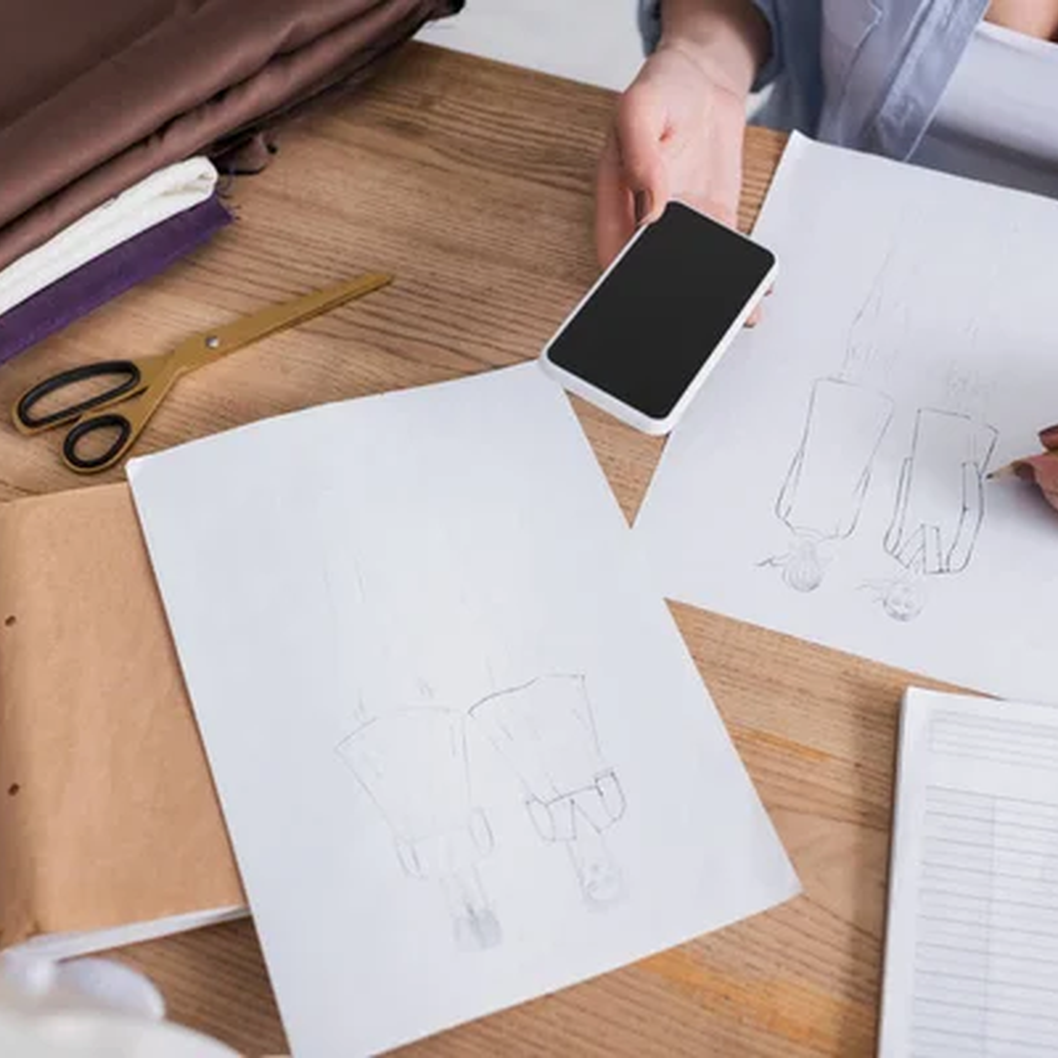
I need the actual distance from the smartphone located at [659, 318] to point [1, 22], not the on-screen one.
39.6 cm.
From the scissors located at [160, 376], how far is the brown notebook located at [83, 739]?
20.7 cm.
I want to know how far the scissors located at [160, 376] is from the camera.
107.0 cm.
